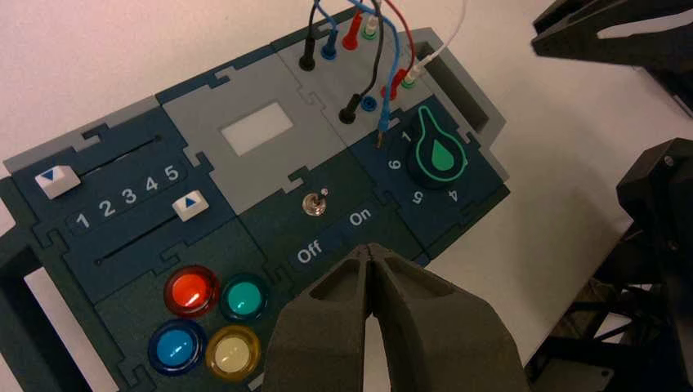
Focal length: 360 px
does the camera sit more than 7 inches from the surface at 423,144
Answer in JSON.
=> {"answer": true}
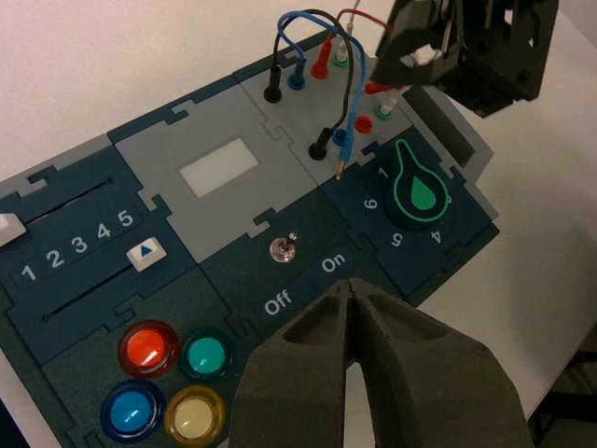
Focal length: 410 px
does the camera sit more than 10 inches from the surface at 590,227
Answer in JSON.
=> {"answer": true}
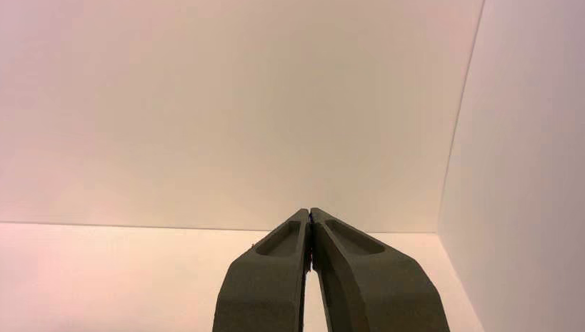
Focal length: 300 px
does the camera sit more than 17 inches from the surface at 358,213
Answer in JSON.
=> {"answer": true}
